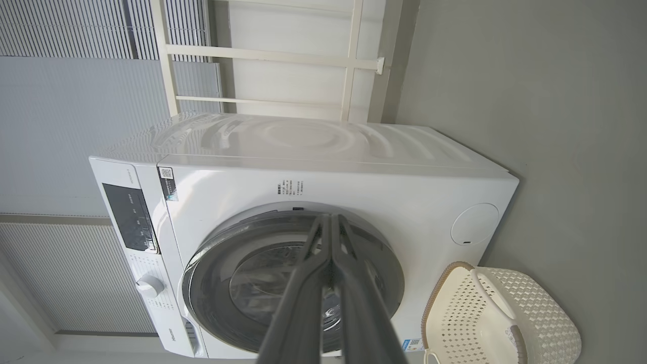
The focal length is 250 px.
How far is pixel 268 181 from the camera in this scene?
41.7 cm

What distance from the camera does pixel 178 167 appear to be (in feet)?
1.277

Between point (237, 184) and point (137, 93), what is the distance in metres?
1.031

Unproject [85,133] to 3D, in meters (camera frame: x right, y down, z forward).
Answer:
(-1.116, -0.220, 1.131)

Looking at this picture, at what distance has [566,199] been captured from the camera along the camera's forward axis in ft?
1.297

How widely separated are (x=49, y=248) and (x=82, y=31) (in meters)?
1.251

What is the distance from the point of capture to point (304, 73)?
3.660ft

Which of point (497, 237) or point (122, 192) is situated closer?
point (122, 192)

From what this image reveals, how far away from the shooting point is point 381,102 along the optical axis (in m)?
1.099

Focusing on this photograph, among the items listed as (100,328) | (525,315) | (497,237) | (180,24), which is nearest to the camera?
(525,315)

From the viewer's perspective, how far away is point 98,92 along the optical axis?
1.067 meters

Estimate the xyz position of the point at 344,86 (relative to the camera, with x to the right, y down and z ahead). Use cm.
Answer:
(10.0, -41.8, 110.6)

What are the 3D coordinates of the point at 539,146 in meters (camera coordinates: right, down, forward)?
(0.404, -0.063, 0.448)

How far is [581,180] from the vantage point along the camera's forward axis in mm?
372

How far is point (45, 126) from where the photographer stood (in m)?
1.100

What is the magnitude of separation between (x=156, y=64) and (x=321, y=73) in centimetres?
71.4

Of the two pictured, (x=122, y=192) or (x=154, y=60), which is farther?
(x=154, y=60)

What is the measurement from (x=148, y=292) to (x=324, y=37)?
1073 mm

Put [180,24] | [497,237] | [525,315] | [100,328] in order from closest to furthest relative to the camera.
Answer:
[525,315] < [497,237] < [180,24] < [100,328]

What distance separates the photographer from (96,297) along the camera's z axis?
1.555 metres

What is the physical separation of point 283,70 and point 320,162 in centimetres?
82.1

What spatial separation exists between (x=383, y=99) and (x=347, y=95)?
0.524 ft

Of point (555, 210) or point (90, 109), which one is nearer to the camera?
point (555, 210)
